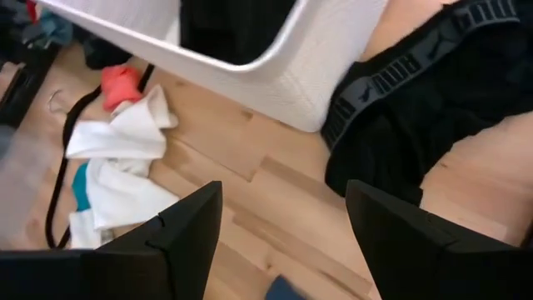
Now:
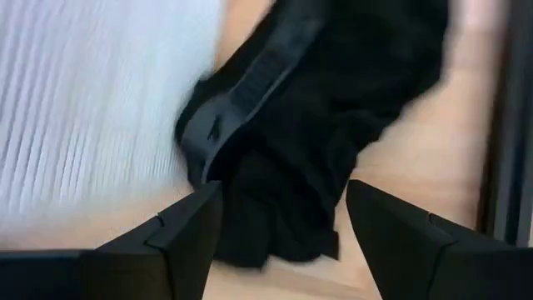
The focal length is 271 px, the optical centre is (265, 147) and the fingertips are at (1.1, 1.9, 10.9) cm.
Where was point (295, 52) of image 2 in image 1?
[428, 59]
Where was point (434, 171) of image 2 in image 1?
[509, 171]
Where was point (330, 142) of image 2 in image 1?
[437, 127]
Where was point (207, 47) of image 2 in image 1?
[365, 41]
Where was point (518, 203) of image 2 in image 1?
out of view
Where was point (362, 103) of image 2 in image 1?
[470, 105]
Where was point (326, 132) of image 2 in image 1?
[436, 119]
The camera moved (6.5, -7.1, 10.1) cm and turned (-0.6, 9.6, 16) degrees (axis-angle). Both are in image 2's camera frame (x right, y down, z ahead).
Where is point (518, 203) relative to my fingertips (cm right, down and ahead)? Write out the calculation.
In image 1: out of view, so can't triangulate
Estimated depth: about 17.0 cm
Right of the camera: about 16.1 cm
Down from the camera: about 3.6 cm
Offset = (right, down, depth) - fingertips = (16.1, 3.6, 17.0) - (1.1, 1.9, 10.9) = (15.0, 1.7, 6.1) cm
Between the fingers? no
